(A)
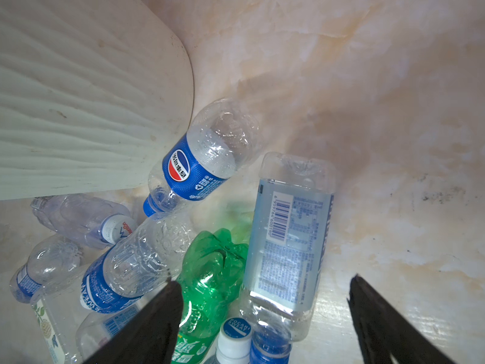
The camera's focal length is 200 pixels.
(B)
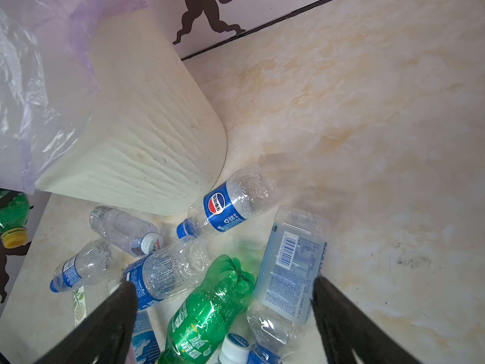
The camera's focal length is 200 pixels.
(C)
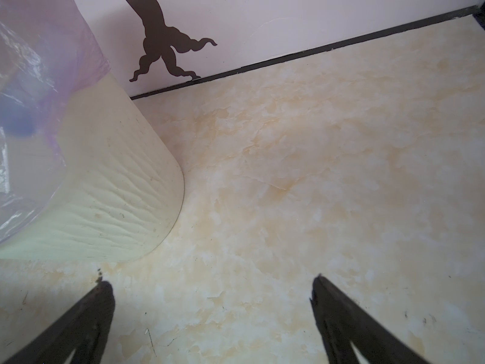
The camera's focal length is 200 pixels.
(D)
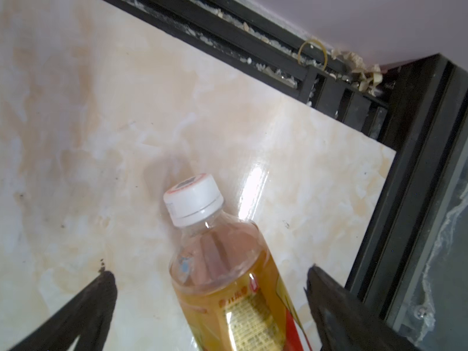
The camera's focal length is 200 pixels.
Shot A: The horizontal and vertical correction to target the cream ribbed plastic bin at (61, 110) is 139 mm left and 60 mm up.
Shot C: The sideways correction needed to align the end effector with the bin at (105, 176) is 106 mm left.
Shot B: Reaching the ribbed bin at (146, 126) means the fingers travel 77 mm left, 32 mm up and 149 mm forward.
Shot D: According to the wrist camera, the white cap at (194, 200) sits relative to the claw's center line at 29 mm up.
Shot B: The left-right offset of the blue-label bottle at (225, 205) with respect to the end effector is 5 mm right.
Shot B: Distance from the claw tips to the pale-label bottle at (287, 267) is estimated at 132 mm.
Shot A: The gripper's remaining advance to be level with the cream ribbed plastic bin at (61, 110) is 85 mm.
